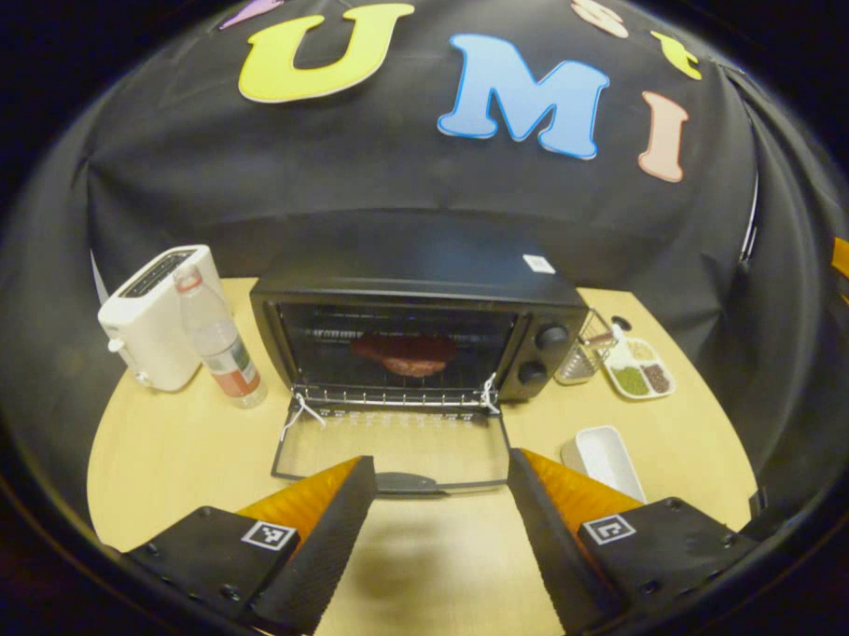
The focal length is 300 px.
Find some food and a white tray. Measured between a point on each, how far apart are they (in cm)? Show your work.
Food: at (414, 355), depth ≈ 36.1 cm
White tray: at (592, 451), depth ≈ 33.0 cm
Gap in the image plane ≈ 28.2 cm
Depth gap = 36.1 - 33.0 = 3.1 cm
Distance = √(gap in the image plane² + depth gap²) = √(28.2² + 3.1²) = 28.4 cm
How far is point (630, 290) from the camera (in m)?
0.75
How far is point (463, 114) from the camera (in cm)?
41.8
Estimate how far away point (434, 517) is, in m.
0.26
